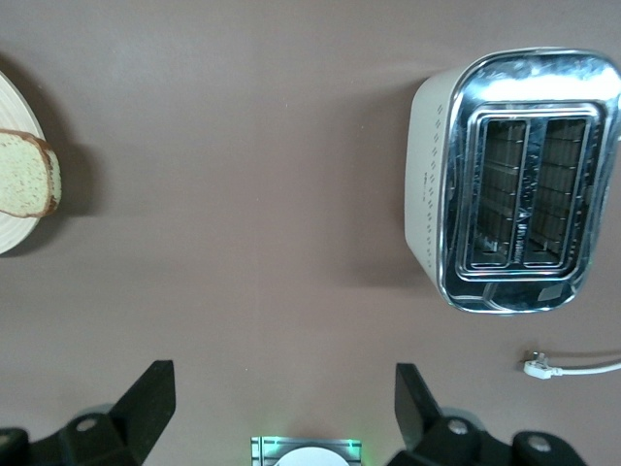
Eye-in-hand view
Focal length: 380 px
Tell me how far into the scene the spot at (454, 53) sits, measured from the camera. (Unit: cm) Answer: 47.7cm
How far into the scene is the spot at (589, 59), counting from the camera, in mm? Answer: 311mm
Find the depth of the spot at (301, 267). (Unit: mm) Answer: 565mm
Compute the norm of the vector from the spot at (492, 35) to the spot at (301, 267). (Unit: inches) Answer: 15.7in
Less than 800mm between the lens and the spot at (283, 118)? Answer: yes
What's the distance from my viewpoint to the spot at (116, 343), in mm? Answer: 609mm
